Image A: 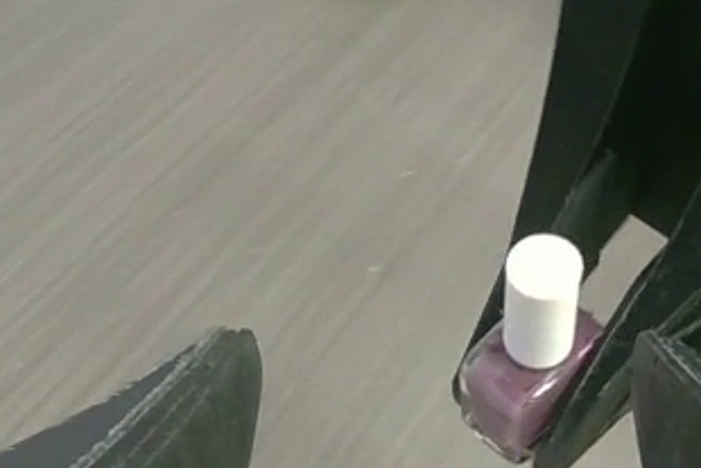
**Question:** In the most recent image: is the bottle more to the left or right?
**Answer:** right

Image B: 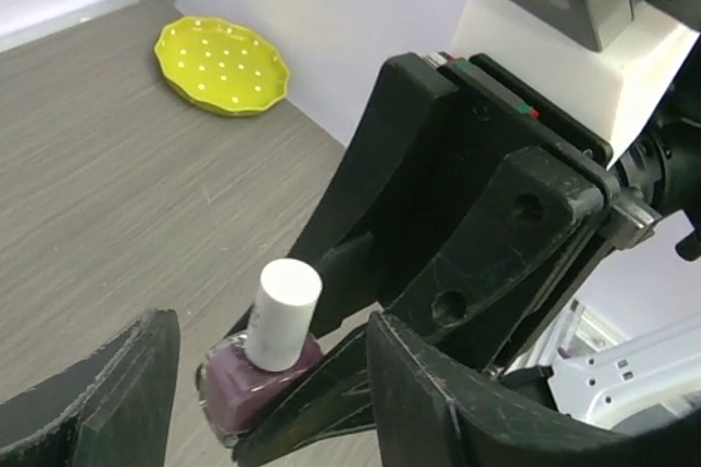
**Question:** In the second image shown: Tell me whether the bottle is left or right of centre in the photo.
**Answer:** left

